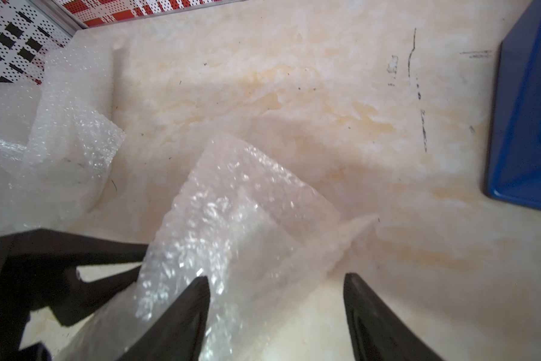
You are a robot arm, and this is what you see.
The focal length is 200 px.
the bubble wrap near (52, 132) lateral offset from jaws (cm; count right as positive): -29
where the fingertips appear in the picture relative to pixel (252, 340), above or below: above
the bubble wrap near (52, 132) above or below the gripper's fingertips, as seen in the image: above
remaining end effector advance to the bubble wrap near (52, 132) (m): 0.20
